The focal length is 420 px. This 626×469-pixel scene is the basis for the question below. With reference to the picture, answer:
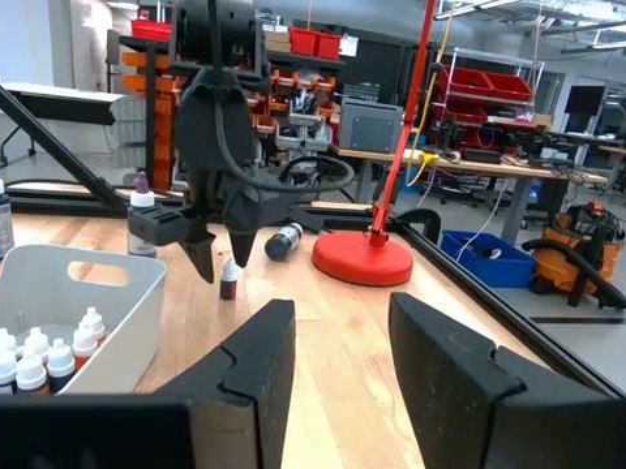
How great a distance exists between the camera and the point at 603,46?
16.595 ft

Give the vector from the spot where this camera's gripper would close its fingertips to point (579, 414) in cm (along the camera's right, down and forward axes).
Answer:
(2.0, -0.1, -6.5)

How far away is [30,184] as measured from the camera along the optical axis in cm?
73.4

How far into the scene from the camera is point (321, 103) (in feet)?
7.68

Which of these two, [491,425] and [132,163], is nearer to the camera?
[491,425]

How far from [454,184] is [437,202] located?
579 millimetres

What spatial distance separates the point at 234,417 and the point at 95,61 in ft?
19.00

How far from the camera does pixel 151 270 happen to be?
355 millimetres

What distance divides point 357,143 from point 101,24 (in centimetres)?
408.6

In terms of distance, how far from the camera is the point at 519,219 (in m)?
3.12

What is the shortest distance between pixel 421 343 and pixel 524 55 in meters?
6.29

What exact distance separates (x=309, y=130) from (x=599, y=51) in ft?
15.62

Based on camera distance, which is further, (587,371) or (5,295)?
(587,371)

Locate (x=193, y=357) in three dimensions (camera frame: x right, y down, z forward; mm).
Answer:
(-107, 110, 370)

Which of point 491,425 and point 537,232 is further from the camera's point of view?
point 537,232

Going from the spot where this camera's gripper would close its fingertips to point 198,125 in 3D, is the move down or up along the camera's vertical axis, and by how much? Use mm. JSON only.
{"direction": "up", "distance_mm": 101}

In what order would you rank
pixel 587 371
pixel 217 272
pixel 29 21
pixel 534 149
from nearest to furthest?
pixel 587 371
pixel 217 272
pixel 534 149
pixel 29 21

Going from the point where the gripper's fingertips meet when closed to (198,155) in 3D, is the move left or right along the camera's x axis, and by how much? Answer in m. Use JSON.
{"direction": "left", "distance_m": 0.097}

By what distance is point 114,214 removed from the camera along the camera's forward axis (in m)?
0.67

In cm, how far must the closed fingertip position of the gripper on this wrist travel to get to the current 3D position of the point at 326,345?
32.0

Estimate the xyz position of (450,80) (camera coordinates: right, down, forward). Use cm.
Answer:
(150.0, -168.9, 463.3)

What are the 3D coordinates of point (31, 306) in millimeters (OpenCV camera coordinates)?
(-249, 64, 362)

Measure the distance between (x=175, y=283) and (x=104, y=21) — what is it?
17.858 feet

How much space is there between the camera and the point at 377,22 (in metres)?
4.84

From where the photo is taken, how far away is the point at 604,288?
103.30 inches

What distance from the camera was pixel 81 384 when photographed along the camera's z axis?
0.738 feet

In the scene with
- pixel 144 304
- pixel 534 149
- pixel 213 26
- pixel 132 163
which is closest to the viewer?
pixel 144 304
